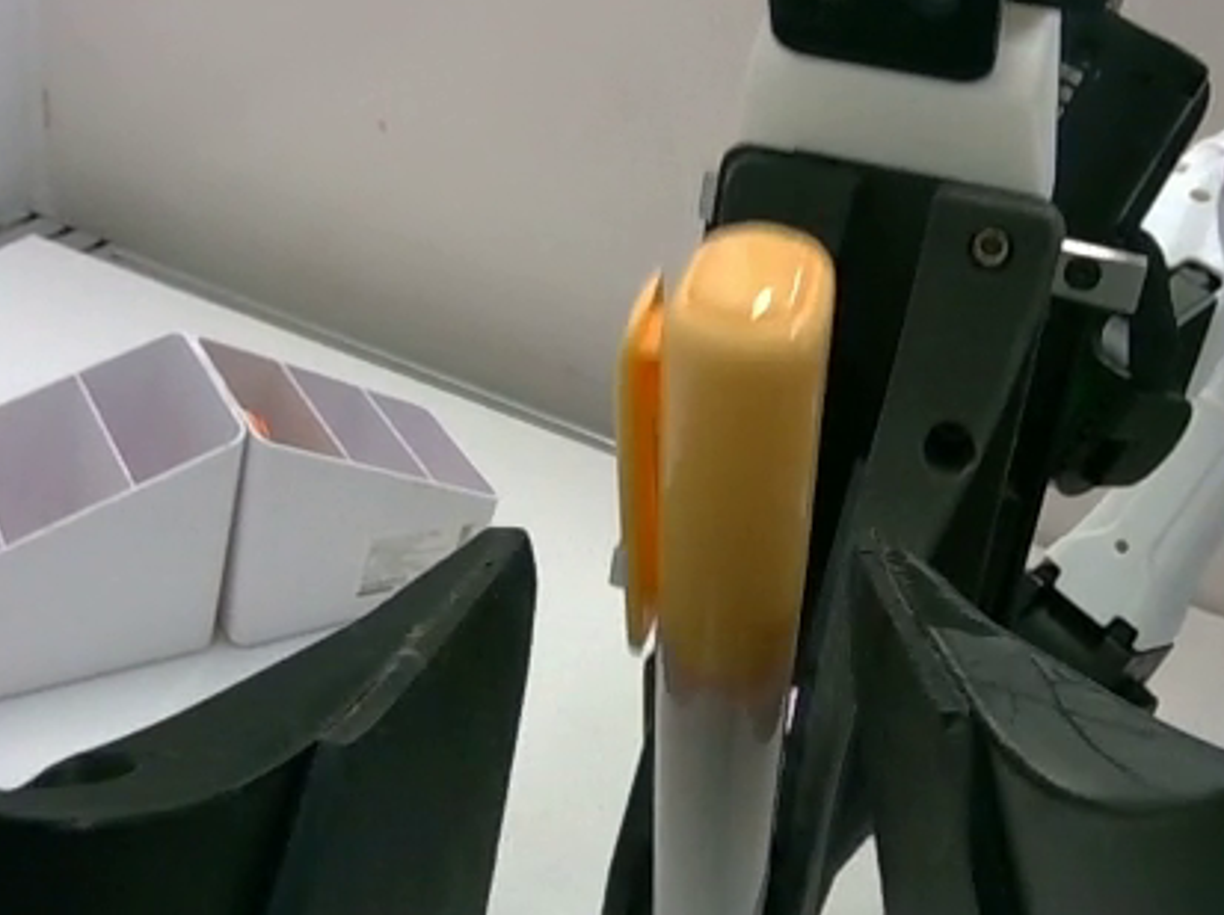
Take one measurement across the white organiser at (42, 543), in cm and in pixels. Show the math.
Actual span: about 13.3 cm
Opposite edges: (18, 401), (85, 677)
Apparent span = sqrt((85 - 18)^2 + (677 - 401)^2) = 284 px
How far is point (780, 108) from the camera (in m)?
0.200
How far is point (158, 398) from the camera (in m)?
0.558
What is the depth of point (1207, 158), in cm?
38.6
